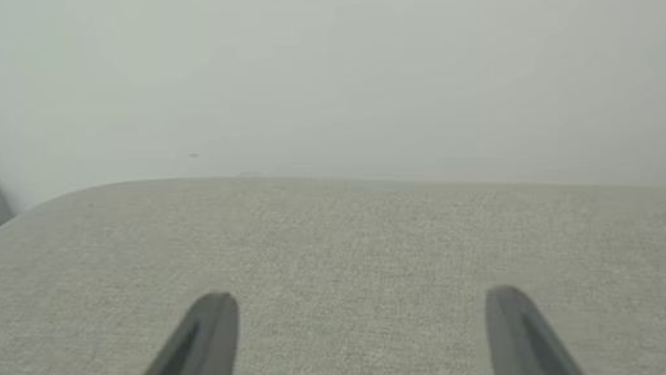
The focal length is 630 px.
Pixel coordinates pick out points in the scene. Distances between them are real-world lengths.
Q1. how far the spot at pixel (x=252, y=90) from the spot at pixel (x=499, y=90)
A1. 24.1 centimeters

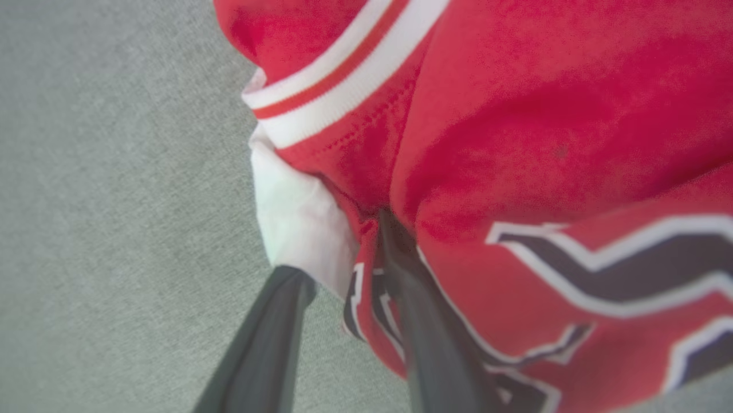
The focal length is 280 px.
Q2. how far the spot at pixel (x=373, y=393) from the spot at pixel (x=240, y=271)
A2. 8.1 centimeters

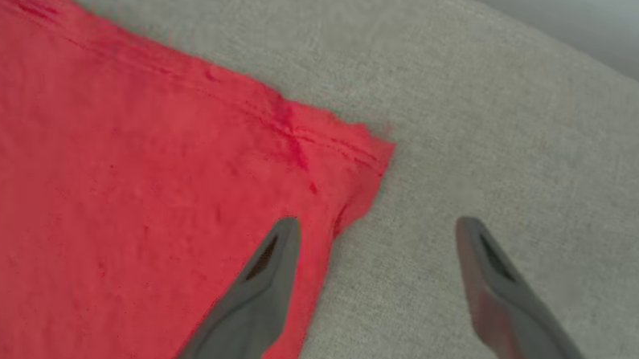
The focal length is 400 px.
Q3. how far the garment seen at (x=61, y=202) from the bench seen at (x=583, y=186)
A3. 27.5 centimeters

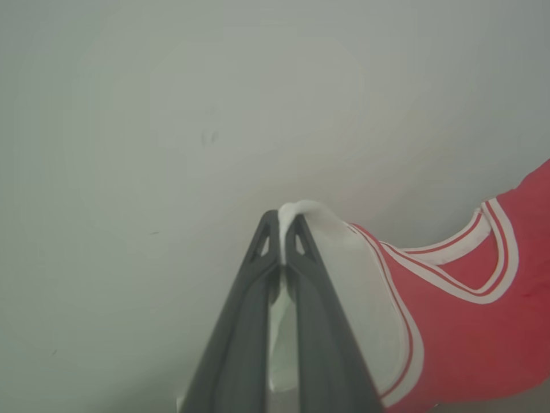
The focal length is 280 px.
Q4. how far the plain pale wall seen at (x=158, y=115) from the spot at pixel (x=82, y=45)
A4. 9.0 centimeters

